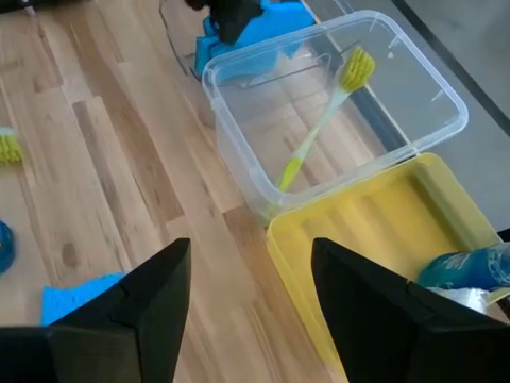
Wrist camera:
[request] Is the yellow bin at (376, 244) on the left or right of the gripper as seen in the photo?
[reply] right
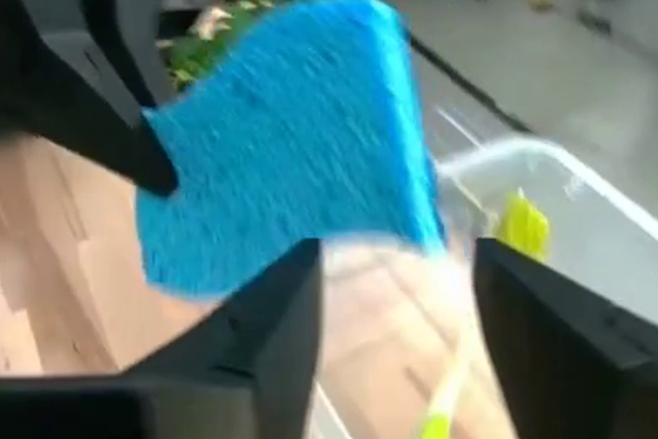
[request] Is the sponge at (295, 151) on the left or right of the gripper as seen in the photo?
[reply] left
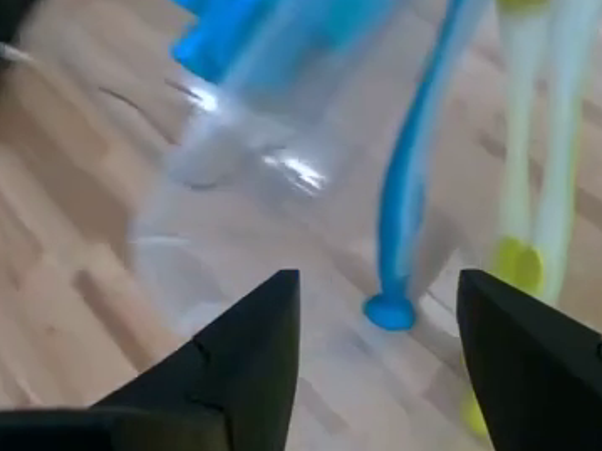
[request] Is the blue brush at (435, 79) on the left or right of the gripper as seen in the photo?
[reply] right
